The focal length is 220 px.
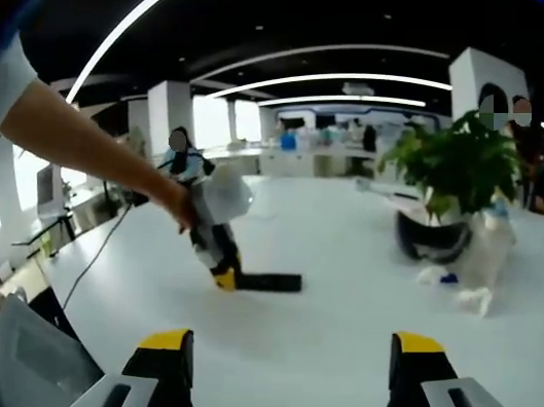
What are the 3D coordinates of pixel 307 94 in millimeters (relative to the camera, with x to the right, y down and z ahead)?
(751, -2493, 4429)

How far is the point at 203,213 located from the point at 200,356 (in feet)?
0.627

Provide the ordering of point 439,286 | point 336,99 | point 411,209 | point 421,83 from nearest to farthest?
point 439,286
point 411,209
point 421,83
point 336,99

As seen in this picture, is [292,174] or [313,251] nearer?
[313,251]

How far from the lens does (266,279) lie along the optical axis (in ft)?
1.144

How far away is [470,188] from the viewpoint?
0.293 m

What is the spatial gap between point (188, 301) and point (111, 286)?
21.6 cm

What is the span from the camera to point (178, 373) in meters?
0.060

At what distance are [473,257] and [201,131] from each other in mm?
4754

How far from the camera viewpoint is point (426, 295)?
268mm

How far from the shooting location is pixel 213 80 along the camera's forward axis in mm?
4045

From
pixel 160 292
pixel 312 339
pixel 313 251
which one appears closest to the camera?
pixel 312 339

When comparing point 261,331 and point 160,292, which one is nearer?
point 261,331

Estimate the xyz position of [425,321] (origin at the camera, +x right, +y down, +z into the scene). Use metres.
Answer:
(0.218, 0.164, 0.220)

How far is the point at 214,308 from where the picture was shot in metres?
0.304

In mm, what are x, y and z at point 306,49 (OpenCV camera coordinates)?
(501, -2578, 2924)

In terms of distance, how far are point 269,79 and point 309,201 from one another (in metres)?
4.411

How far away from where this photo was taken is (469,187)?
11.58 inches

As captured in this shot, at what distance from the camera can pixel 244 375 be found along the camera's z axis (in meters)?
0.190

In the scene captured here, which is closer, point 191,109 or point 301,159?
point 301,159

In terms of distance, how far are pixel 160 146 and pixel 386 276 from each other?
433.6cm

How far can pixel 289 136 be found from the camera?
339.8cm

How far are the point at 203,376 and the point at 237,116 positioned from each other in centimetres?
514.3
